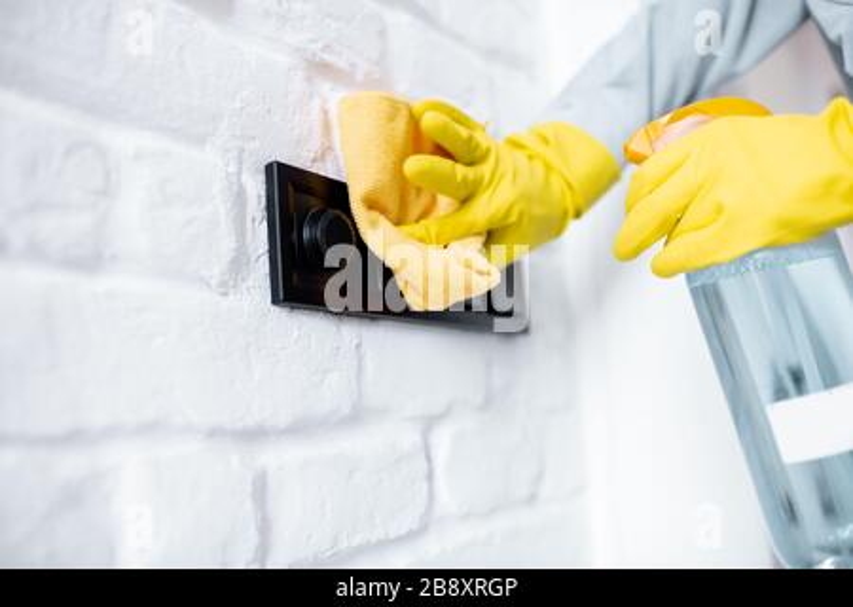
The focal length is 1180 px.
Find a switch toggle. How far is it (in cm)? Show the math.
Pixel: (325, 234)
Endpoints: (306, 255), (344, 215)
Size in pixels = sqrt((344 - 306)^2 + (255 - 215)^2) = 55 px
Real size: about 3.7 cm
Distance = focal length * real size / size in pixels = 1180 * 3.7 / 55 = 79.4 cm
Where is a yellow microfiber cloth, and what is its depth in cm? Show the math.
Pixel: (404, 203)
Endpoints: (349, 95), (452, 304)
Size in pixels = sqrt((452 - 349)^2 + (304 - 95)^2) = 233 px
Real size: about 15.5 cm
Distance = focal length * real size / size in pixels = 1180 * 15.5 / 233 = 78.5 cm
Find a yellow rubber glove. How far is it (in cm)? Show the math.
Pixel: (507, 181)
Endpoints: (406, 177), (609, 184)
Size in pixels = sqrt((609 - 406)^2 + (184 - 177)^2) = 203 px
Real size: about 14.7 cm
Distance = focal length * real size / size in pixels = 1180 * 14.7 / 203 = 85.4 cm
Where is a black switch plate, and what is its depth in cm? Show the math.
Pixel: (334, 224)
Endpoints: (268, 219), (522, 331)
Size in pixels = sqrt((522 - 268)^2 + (331 - 219)^2) = 278 px
Real size: about 18.6 cm
Distance = focal length * real size / size in pixels = 1180 * 18.6 / 278 = 78.9 cm
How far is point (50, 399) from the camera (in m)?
0.651
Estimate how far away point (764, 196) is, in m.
0.758
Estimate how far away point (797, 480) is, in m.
0.766
